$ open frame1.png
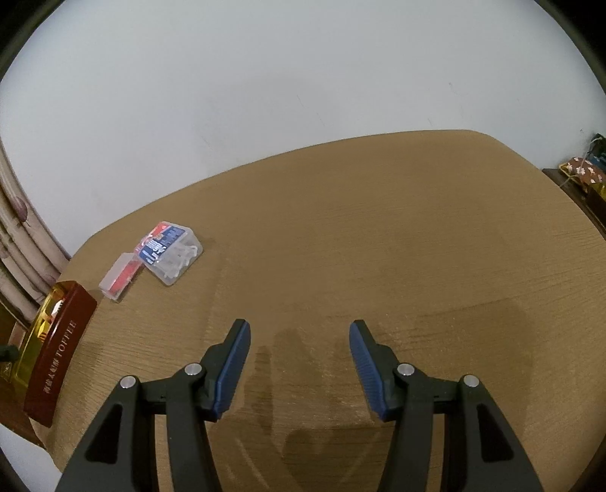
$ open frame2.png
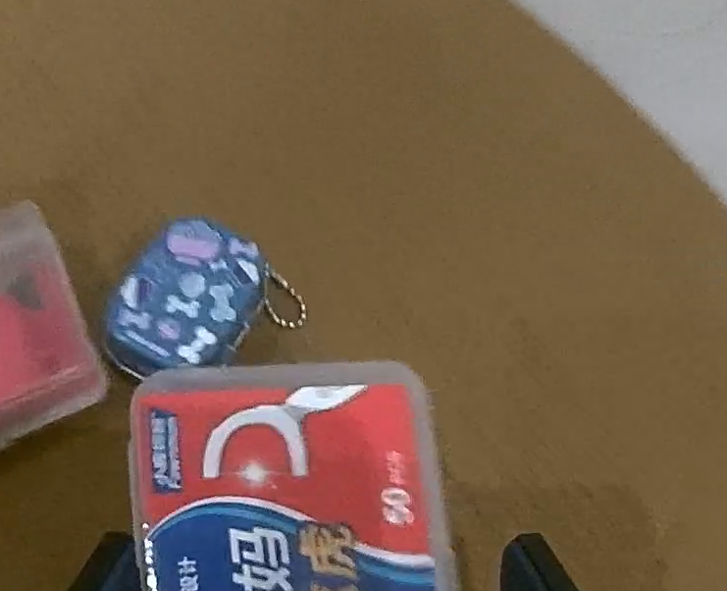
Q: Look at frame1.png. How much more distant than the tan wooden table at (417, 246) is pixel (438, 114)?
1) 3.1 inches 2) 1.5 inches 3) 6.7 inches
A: 3
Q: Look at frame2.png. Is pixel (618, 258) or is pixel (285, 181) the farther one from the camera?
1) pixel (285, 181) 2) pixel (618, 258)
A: 2
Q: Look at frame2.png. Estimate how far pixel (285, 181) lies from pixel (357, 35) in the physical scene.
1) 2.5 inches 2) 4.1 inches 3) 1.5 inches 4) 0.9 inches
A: 2
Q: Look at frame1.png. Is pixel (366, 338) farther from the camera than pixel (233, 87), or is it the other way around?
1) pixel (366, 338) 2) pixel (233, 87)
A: 2
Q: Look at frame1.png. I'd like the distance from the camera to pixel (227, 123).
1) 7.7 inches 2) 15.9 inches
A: 2
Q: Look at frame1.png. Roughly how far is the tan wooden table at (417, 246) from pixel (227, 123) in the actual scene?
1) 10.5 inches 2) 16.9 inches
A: 2
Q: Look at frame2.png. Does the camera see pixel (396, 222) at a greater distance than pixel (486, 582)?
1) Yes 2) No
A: 1
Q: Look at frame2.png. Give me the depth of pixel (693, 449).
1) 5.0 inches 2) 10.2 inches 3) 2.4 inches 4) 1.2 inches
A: 2
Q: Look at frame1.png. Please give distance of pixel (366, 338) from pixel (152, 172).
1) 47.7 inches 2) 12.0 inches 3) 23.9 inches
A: 3
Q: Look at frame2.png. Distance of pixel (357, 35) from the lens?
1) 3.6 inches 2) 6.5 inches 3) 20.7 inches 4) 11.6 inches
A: 4
